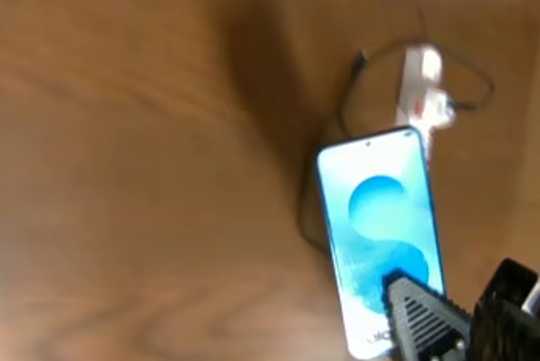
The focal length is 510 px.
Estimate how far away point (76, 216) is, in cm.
44.4
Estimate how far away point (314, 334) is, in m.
0.678
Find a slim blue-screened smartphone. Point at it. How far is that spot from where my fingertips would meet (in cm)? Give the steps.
Where the fingertips would meet: at (223, 323), depth ≈ 9.5 cm
Slim blue-screened smartphone: at (370, 167), depth ≈ 33.8 cm
Ahead = object depth − fingertip depth = 33.8 − 9.5 = 24.3 cm
Right of the fingertips ≈ 9.5 cm
Down from the fingertips ≈ -1.7 cm
Straight-line distance = √(ahead² + right² + down²) = √(24.3² + 9.5² + (-1.7)²) = 26.1 cm
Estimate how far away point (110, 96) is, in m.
0.450
